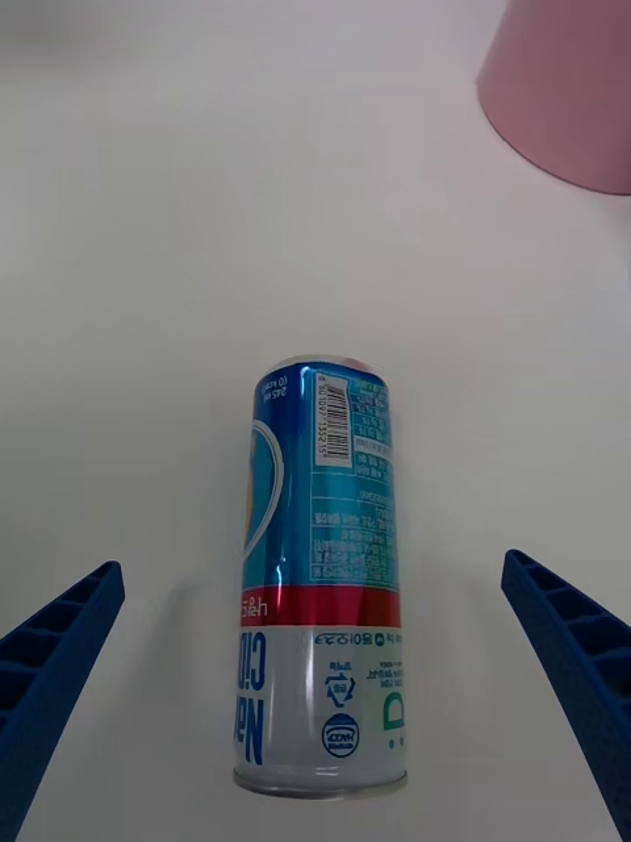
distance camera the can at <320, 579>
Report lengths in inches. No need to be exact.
It's about 6 inches away.
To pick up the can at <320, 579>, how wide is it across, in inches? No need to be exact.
Probably around 2 inches.
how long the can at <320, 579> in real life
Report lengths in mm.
Best guess, 127 millimetres.
